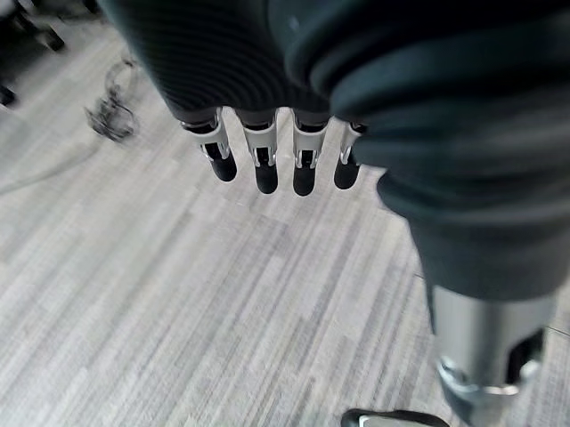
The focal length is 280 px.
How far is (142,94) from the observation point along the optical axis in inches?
34.62

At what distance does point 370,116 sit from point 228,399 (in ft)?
1.97

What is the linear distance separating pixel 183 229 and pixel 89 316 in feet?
0.92

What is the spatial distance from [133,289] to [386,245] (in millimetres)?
581

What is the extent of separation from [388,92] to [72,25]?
156.7cm

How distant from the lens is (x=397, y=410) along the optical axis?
1.592 feet

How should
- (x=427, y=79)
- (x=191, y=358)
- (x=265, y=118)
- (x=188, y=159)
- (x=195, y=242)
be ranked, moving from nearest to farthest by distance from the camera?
(x=427, y=79) < (x=265, y=118) < (x=191, y=358) < (x=195, y=242) < (x=188, y=159)

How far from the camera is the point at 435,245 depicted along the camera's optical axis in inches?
2.24

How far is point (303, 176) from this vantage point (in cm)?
17.6

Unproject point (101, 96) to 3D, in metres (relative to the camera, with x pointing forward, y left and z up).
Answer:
(0.900, 0.614, 0.434)

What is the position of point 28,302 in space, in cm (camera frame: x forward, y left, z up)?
(65.8, 62.7, -17.2)

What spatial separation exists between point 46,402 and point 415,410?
722 mm

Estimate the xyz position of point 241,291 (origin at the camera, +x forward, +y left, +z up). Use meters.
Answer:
(0.606, 0.108, -0.135)

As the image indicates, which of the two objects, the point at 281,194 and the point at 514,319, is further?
the point at 281,194

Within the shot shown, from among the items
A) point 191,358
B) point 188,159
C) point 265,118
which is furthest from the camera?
point 188,159

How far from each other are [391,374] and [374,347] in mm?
53

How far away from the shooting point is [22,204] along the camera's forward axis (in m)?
0.78

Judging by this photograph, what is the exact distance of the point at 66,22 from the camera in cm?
109.4

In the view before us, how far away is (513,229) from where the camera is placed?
0.05 m

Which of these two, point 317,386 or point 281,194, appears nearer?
point 317,386

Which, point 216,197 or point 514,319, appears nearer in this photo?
point 514,319

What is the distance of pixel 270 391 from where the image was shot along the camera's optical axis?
1.722 ft

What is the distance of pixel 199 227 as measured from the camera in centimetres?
67.8
